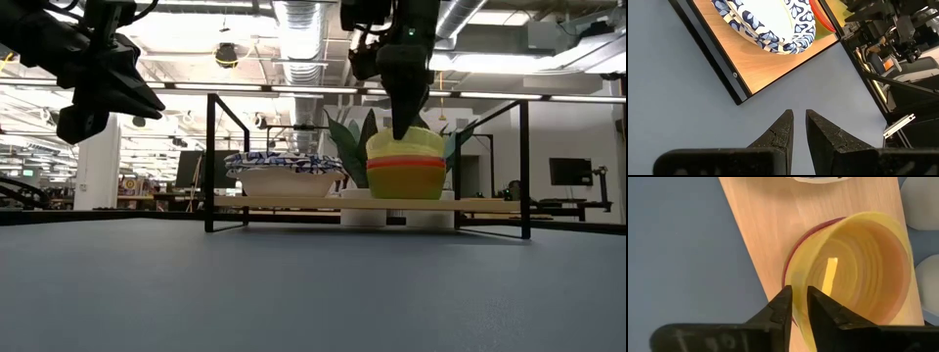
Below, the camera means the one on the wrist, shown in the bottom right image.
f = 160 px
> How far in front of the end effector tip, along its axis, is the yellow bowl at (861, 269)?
approx. 5.1 cm
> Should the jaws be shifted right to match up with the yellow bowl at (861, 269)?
yep
